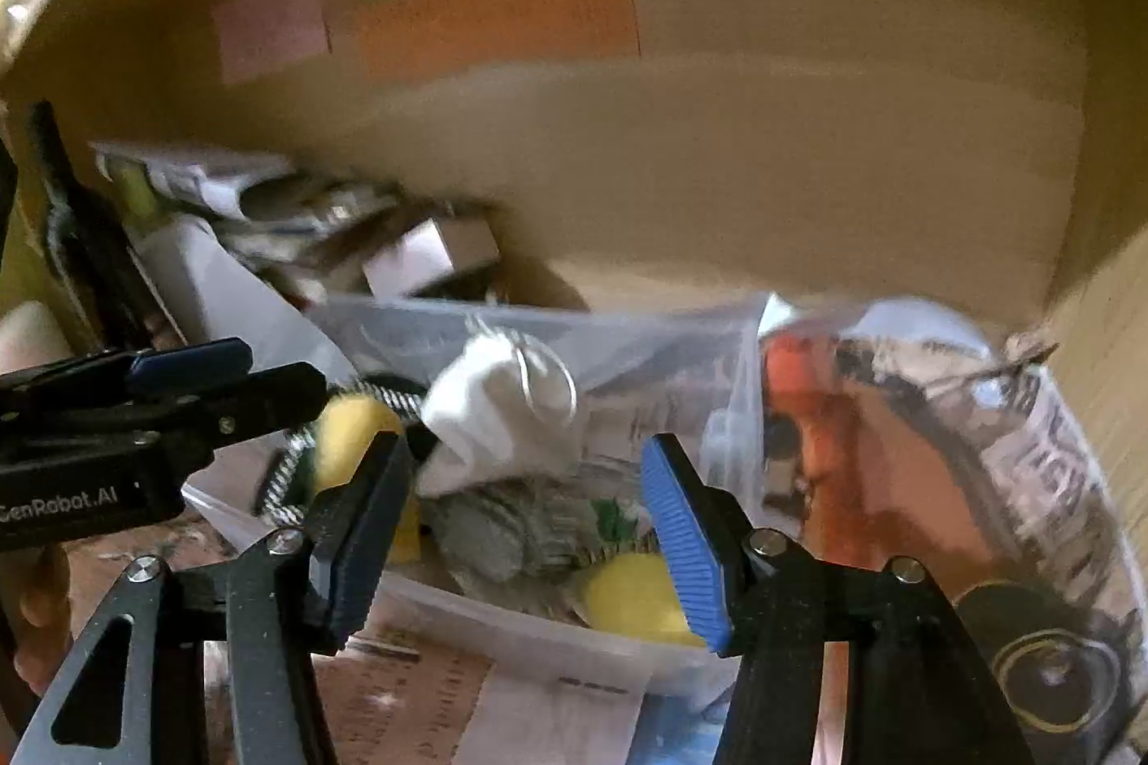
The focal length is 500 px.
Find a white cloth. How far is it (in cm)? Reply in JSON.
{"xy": [497, 419], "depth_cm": 19.1}
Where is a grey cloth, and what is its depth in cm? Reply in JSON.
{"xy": [505, 532], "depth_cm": 18.0}
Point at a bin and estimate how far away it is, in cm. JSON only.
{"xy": [537, 638], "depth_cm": 12.9}
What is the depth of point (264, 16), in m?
0.33
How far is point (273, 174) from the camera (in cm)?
31.2
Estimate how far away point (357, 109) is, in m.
0.36
